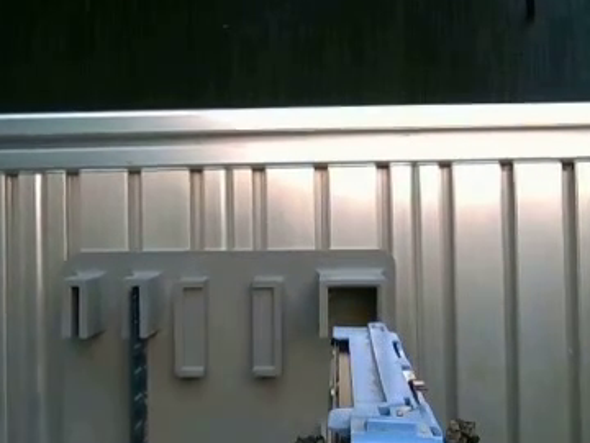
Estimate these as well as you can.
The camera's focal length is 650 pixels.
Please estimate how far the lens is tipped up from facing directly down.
4°
